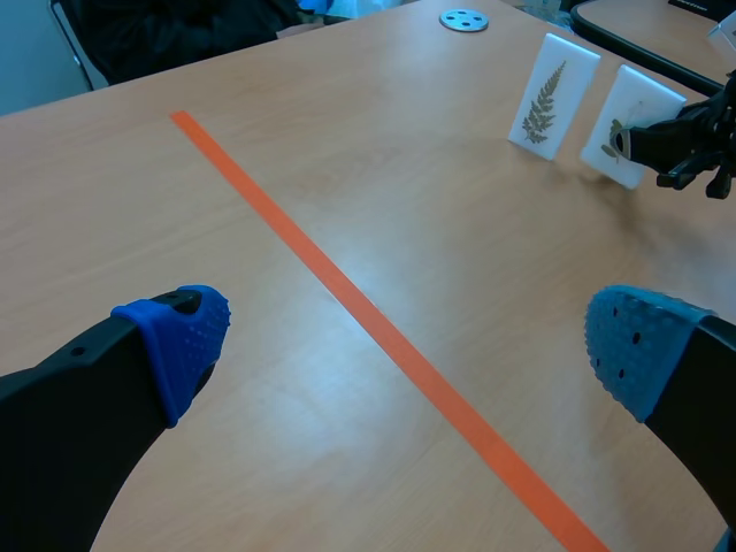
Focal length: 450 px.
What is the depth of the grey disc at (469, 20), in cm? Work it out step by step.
True span ~ 7.6 cm
Edge pixels: (439, 20), (488, 20)
Apparent span = 488 - 439 = 49 px
Depth = focal length * true span / apparent span = 450 * 7.6 / 49 = 69.8 cm
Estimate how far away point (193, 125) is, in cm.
48.7
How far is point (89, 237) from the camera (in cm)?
38.4
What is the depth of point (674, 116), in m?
0.38
